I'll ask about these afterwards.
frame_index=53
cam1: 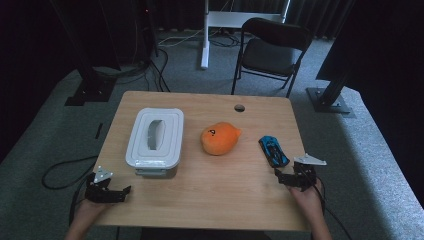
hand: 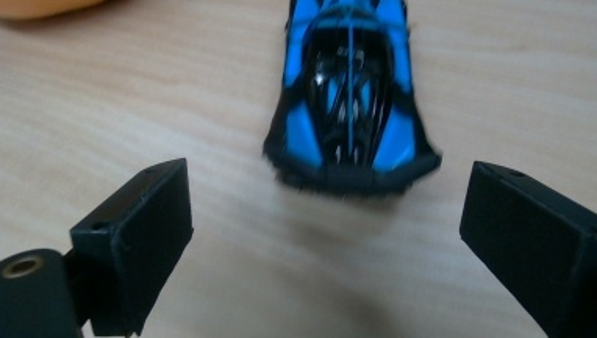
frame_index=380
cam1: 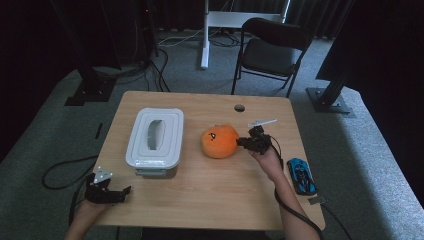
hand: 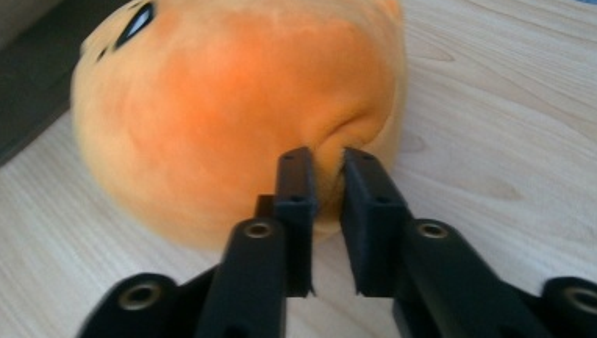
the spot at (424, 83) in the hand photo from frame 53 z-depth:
190 mm.
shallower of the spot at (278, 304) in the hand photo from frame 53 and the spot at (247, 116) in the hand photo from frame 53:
The spot at (278, 304) in the hand photo from frame 53.
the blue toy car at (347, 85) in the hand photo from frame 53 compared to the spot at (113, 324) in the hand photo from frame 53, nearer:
The spot at (113, 324) in the hand photo from frame 53.
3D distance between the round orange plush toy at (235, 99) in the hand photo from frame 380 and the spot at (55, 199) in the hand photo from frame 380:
181 mm.
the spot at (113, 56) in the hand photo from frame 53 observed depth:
205 mm.
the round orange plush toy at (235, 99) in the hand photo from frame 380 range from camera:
108 mm.
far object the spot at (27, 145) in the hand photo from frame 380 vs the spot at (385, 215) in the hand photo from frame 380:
The spot at (27, 145) in the hand photo from frame 380.
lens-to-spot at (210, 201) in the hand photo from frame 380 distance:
115 mm.
